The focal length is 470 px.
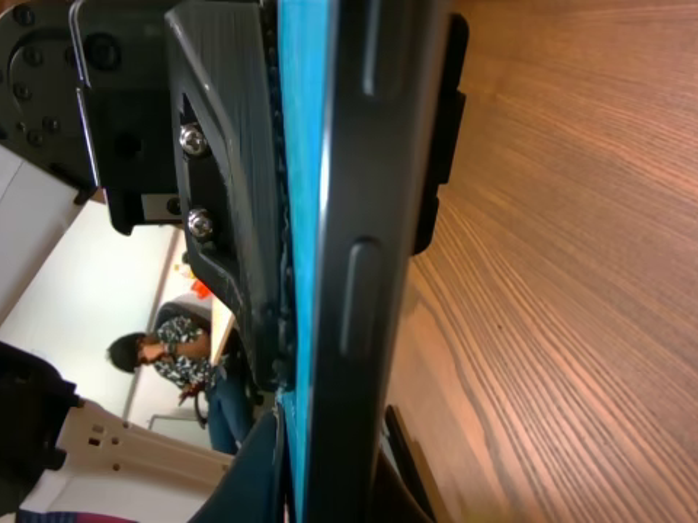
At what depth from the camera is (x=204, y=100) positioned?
0.088m

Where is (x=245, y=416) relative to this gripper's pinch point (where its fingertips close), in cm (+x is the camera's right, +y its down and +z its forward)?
(-51.0, 73.3, 221.3)

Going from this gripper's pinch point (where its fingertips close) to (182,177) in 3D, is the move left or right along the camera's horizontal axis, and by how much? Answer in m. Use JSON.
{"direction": "left", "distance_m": 0.031}

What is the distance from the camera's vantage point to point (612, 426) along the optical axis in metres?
0.330

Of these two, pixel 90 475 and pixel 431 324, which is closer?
pixel 90 475

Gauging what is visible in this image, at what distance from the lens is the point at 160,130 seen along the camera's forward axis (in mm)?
118

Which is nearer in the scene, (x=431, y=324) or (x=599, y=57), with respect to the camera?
(x=599, y=57)

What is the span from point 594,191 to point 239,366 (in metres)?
2.268

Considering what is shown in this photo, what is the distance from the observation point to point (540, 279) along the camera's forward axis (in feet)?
1.380

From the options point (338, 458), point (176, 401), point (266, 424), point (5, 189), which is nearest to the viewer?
point (338, 458)

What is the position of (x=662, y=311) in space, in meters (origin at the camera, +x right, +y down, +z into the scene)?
(0.205, 0.033, 0.321)

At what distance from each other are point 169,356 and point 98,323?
17.24 inches

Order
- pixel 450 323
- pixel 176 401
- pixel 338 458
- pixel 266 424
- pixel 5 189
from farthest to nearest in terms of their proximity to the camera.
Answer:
pixel 176 401, pixel 450 323, pixel 5 189, pixel 266 424, pixel 338 458

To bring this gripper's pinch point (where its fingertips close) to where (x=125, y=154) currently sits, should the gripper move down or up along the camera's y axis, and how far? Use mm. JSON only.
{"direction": "up", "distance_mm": 63}

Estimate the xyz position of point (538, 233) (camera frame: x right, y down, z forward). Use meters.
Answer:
(0.170, -0.026, 0.436)

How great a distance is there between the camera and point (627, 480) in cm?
31.4

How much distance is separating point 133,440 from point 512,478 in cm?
30.2

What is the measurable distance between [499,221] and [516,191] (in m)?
0.034

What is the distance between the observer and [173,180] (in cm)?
12.8

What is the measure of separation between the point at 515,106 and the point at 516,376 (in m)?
0.280

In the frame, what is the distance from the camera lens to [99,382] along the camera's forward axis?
8.539 ft

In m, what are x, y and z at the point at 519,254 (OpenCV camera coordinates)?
(0.158, -0.006, 0.450)

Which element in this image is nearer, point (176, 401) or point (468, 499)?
point (468, 499)

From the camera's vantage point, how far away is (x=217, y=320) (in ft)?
7.649

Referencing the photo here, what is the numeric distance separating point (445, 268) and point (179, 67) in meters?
0.484

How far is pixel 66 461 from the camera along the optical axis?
30.1 cm

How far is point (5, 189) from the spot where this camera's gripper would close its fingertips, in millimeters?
197
